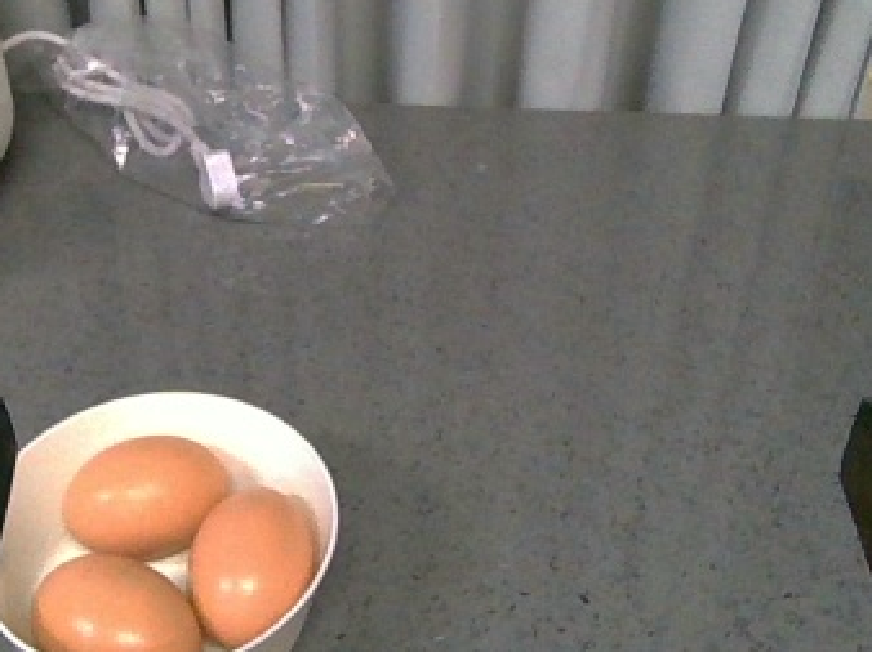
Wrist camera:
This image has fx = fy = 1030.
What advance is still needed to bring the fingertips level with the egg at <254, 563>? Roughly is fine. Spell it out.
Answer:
fifteen centimetres
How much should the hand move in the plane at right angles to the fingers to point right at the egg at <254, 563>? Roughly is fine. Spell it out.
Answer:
left three centimetres; down twenty centimetres
